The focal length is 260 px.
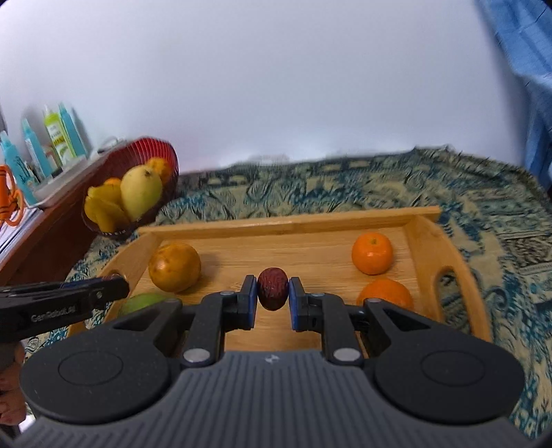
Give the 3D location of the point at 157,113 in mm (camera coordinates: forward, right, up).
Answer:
(542, -283, 259)

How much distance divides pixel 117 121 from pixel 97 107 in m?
0.088

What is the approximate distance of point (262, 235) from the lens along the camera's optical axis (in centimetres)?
28.8

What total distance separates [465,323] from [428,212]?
12.5 cm

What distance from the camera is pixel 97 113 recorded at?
0.564m

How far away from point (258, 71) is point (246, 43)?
0.066 meters

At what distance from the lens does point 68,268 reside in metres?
0.399

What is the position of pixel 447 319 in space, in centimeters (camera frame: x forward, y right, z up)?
(15.2, 13.2, -7.6)

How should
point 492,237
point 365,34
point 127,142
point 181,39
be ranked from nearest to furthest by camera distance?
1. point 492,237
2. point 365,34
3. point 181,39
4. point 127,142

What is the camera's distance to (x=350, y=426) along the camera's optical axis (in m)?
0.034

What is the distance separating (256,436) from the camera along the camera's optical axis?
3.3 centimetres

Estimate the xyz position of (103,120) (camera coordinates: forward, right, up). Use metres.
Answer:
(0.576, -0.484, 0.283)

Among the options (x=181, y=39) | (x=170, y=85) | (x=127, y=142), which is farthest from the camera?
(x=127, y=142)

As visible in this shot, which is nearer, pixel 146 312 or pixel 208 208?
pixel 146 312

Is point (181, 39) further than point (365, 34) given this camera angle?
Yes

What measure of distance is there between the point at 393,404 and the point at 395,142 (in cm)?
53.3

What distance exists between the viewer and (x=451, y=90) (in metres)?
0.374

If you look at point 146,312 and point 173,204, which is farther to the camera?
point 173,204

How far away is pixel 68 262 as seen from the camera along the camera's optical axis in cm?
40.1

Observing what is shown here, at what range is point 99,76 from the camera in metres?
0.488

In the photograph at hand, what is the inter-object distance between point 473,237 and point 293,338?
218 millimetres

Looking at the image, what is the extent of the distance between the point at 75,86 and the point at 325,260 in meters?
0.814

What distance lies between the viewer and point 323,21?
361mm
